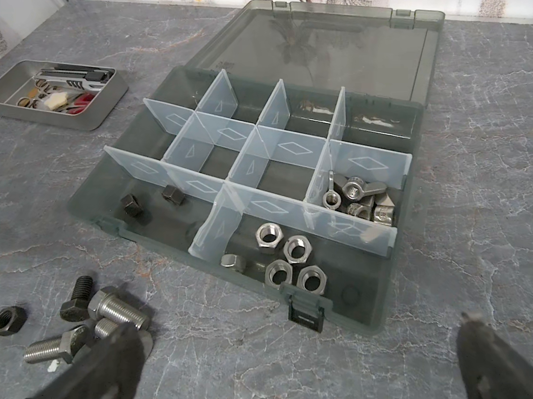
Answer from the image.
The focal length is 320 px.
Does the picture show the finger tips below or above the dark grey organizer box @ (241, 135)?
below
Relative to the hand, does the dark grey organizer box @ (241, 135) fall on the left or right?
left
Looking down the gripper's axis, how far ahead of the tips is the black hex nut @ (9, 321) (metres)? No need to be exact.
0.14 metres
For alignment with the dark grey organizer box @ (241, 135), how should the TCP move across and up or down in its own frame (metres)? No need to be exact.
left by 0.06 metres, down by 0.04 metres
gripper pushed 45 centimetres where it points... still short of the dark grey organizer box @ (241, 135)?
no
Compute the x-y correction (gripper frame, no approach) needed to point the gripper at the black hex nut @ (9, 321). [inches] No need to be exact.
left by 11 inches, down by 7 inches
